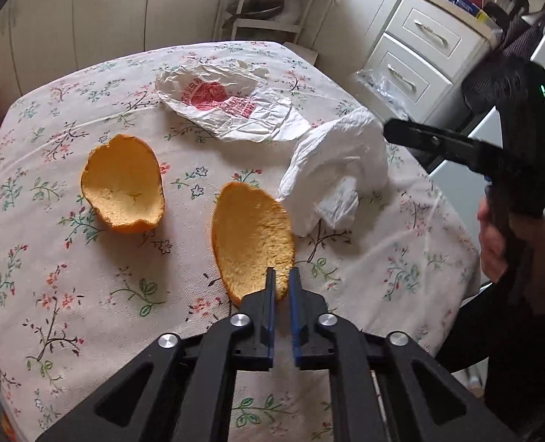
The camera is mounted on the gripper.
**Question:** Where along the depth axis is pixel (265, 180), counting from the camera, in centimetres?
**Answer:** About 17.6 cm

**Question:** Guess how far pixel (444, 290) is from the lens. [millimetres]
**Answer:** About 164 mm

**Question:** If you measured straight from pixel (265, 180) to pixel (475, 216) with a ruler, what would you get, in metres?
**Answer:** About 0.634 m

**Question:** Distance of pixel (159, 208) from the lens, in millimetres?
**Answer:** About 127 mm

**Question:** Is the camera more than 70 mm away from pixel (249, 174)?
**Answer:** Yep

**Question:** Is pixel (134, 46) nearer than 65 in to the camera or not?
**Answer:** Yep

